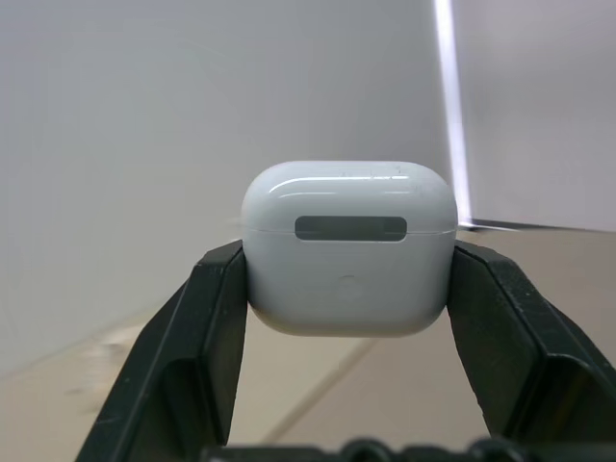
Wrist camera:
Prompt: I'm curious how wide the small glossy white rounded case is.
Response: 4.7 centimeters.

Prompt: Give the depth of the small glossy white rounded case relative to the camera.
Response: 8.4 centimeters.

